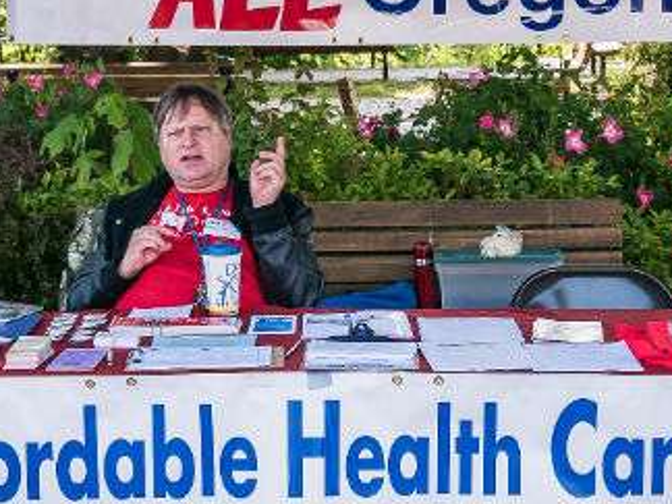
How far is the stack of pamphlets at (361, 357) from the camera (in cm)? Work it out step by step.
Endpoints: (303, 356), (419, 357)
Actual span: about 28.2 cm
Apparent span = sqrt((419 - 303)^2 + (357 - 356)^2) = 116 px
Focal length: about 1940 px
Depth = focal length * actual span / apparent span = 1940 * 28.2 / 116 = 471.6 cm
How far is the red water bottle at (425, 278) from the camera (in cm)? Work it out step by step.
Endpoints: (420, 239), (430, 310)
Actual span: about 24.8 cm
Apparent span = sqrt((430 - 420)^2 + (310 - 239)^2) = 72 px
Depth = focal length * actual span / apparent span = 1940 * 24.8 / 72 = 668.2 cm
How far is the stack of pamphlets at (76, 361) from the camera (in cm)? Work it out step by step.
Endpoints: (49, 360), (104, 360)
Actual span: about 13.3 cm
Apparent span = 104 - 49 = 55 px
Depth = focal length * actual span / apparent span = 1940 * 13.3 / 55 = 469.1 cm
